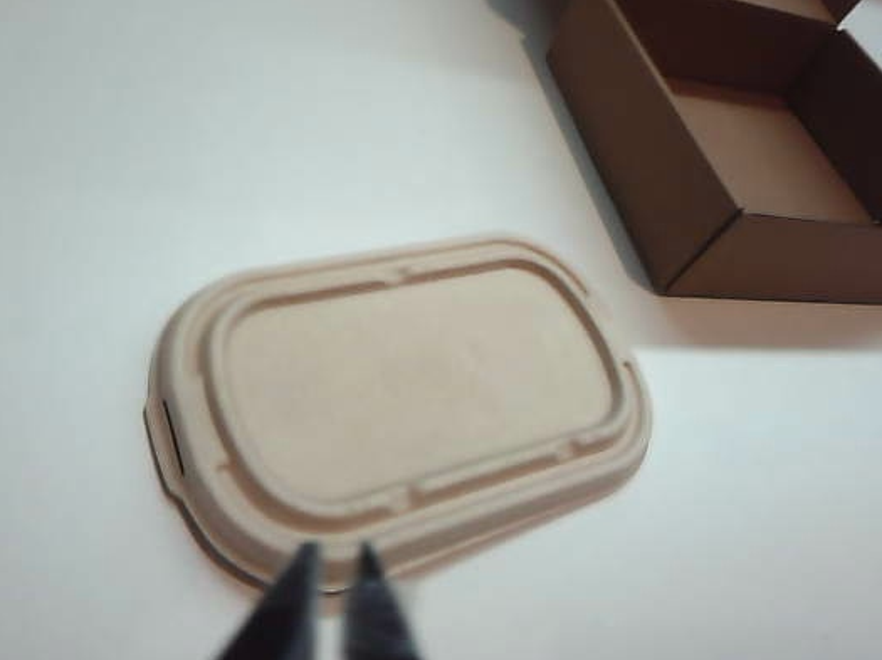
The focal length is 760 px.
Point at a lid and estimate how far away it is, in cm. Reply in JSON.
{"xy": [415, 402], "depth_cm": 27.1}
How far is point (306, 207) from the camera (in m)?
0.331
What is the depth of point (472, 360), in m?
0.292
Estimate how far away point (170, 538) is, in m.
0.228
